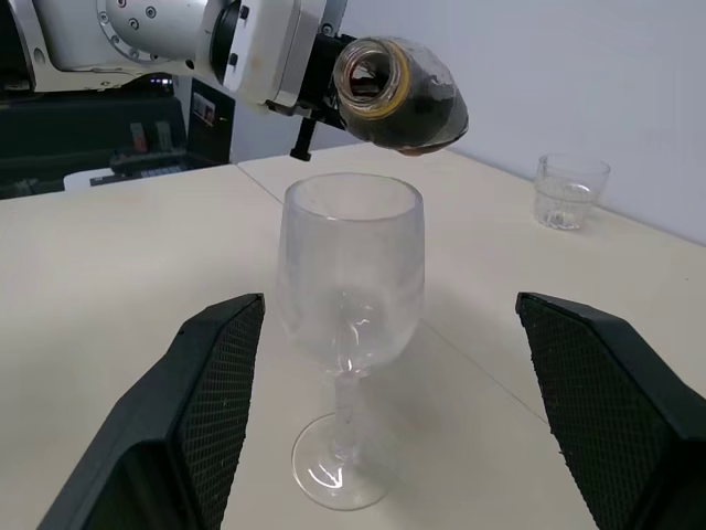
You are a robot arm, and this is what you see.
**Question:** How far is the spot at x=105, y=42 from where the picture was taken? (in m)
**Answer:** Roughly 0.228m from the viewpoint.

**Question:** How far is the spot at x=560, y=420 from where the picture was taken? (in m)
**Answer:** Roughly 0.083m from the viewpoint.

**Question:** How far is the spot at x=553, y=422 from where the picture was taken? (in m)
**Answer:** Roughly 0.086m from the viewpoint.

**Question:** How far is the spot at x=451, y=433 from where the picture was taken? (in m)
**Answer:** Roughly 0.286m from the viewpoint.

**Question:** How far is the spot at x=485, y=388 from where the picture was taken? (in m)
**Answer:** Roughly 0.322m from the viewpoint.

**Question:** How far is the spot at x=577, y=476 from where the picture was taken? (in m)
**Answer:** Roughly 0.077m from the viewpoint.

